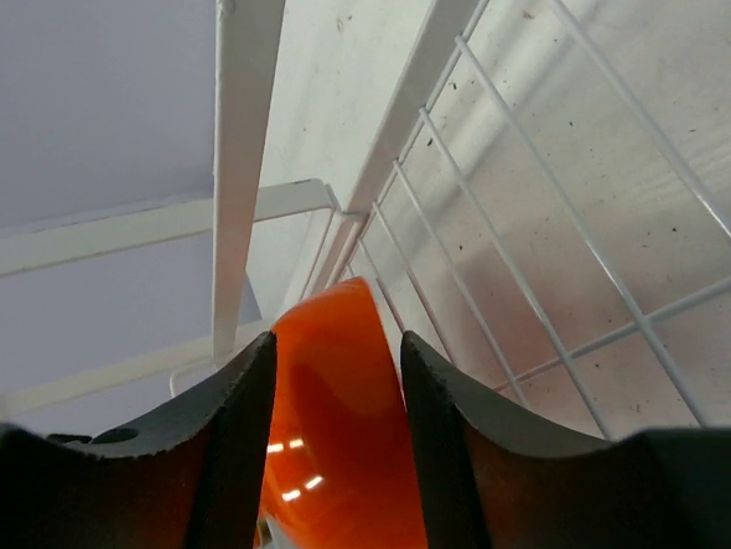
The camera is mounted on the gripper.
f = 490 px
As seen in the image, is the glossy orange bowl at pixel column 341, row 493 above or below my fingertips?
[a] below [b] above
a
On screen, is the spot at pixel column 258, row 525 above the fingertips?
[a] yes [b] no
b
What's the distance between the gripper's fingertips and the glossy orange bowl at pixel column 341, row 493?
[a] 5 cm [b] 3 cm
a
